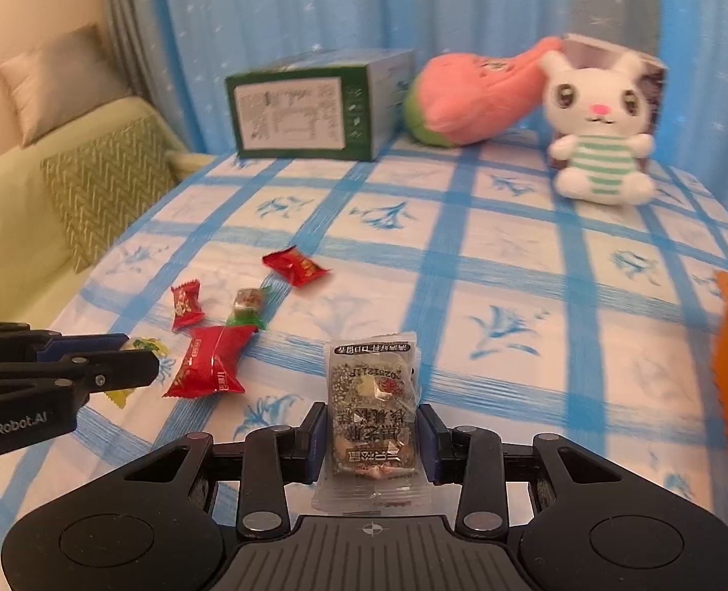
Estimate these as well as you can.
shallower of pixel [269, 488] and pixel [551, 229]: pixel [269, 488]
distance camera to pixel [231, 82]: 42.7 centimeters
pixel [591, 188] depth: 34.2 centimeters
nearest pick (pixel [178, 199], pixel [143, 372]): pixel [143, 372]
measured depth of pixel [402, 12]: 62.3 centimeters
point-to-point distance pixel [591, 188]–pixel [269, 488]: 41.2 centimeters
